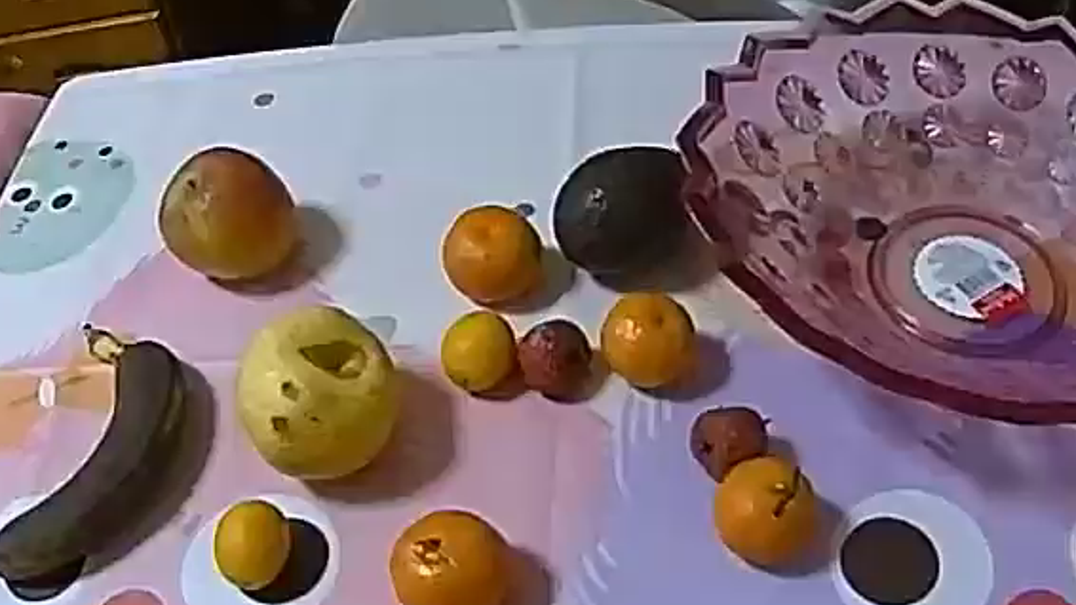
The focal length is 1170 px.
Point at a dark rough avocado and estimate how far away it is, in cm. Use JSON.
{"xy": [620, 219], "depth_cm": 50.9}
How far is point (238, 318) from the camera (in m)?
0.569
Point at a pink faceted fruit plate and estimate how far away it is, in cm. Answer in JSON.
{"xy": [968, 202], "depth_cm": 53.9}
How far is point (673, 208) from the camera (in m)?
0.517
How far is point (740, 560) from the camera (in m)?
0.446
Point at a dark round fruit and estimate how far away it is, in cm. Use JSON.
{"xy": [725, 434], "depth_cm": 45.4}
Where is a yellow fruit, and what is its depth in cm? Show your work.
Location: (314, 383)
Edges: (316, 307), (316, 478)
Size in the image = 478 − 307 = 171 px
True size ≈ 7.1 cm
Distance = focal length × true size ÷ size in the image = 1170 × 7.1 ÷ 171 = 48.6 cm
